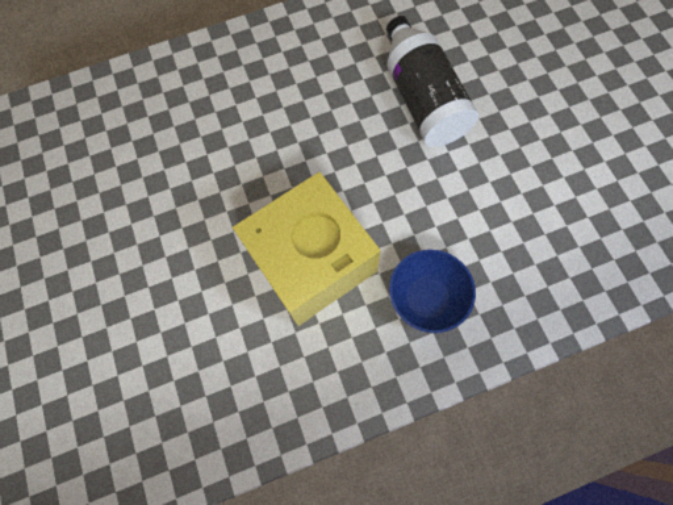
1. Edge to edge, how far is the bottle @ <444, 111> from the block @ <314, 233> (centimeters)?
13.6 cm
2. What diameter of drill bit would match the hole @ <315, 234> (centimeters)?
5.1 cm
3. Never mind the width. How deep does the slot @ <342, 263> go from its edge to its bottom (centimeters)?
0.9 cm
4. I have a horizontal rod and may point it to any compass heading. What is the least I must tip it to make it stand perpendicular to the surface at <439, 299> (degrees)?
90 degrees
